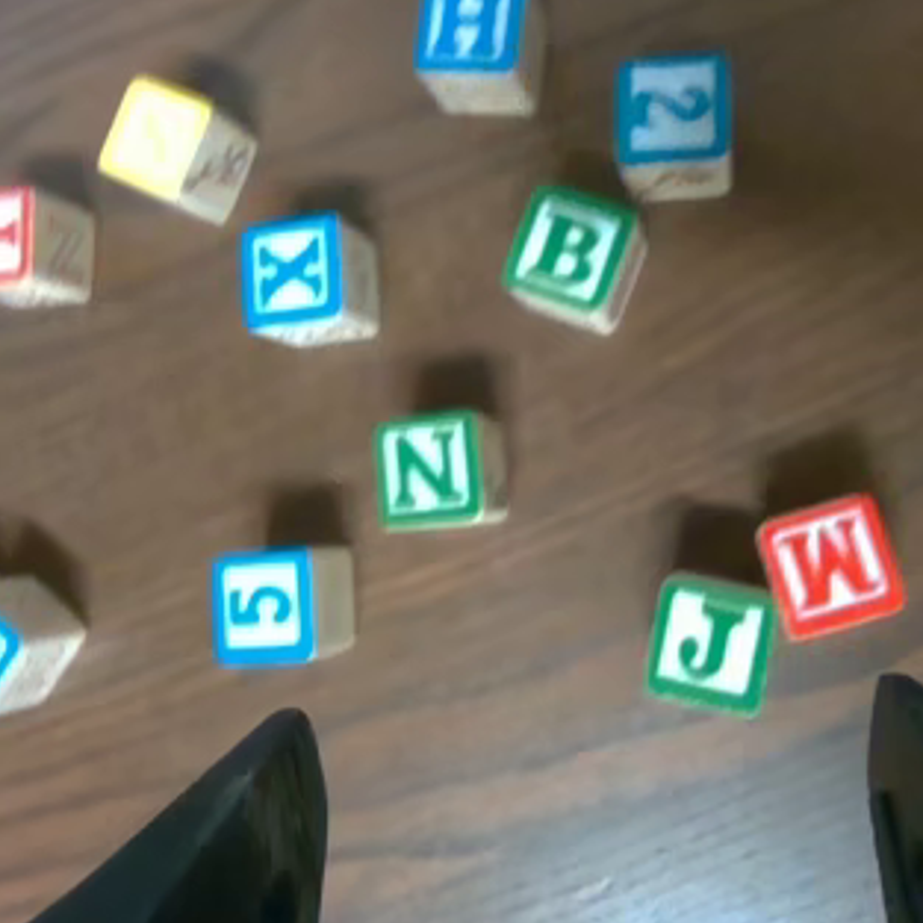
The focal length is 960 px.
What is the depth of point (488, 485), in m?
0.268
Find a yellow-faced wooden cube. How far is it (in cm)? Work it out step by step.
Location: (181, 151)
Opposite edges: (158, 196), (202, 99)
Apparent size = sqrt((202 - 158)^2 + (196 - 99)^2) = 107 px
Physical size: about 3.2 cm
Distance from the camera = focal length * physical size / apparent size = 960 * 3.2 / 107 = 28.7 cm
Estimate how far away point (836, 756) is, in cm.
26.7
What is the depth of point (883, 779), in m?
0.092
